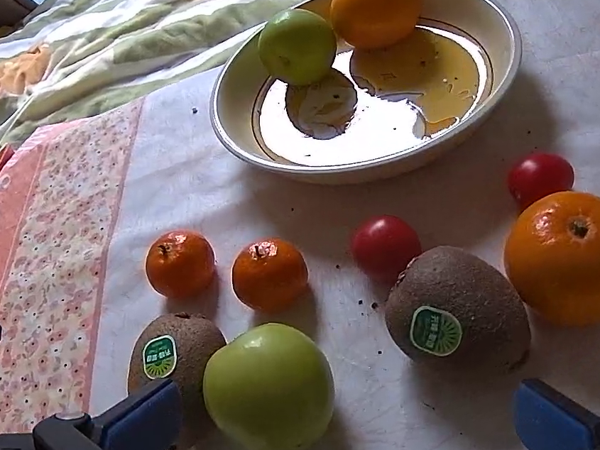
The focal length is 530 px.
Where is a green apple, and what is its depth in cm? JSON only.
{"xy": [267, 387], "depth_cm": 19.9}
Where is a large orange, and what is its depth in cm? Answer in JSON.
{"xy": [571, 249], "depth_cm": 19.5}
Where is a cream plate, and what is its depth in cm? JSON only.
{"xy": [385, 111], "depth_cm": 32.0}
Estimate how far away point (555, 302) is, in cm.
20.1
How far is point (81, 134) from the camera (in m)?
0.43
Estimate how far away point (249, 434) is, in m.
0.20
